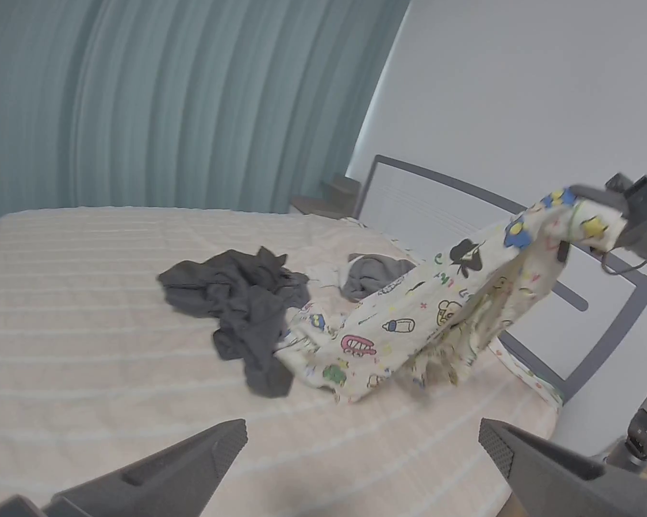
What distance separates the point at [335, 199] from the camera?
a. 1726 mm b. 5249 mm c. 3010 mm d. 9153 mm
a
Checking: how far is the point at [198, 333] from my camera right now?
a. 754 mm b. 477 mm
b
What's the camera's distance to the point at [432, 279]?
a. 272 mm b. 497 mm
a
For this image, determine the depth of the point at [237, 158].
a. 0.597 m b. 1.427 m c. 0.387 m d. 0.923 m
b
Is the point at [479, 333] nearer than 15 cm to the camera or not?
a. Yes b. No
b
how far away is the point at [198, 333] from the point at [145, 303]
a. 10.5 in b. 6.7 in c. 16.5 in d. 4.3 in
b
